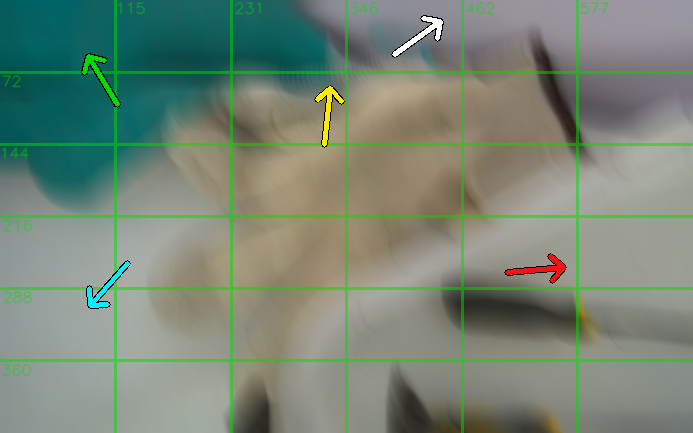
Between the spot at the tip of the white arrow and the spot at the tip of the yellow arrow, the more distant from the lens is the spot at the tip of the white arrow.
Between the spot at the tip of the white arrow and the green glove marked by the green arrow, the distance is 170 mm.
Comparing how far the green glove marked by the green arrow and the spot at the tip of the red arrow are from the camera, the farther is the spot at the tip of the red arrow.
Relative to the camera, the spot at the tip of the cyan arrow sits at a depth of 140 mm.
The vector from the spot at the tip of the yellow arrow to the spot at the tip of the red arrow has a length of 146 mm.
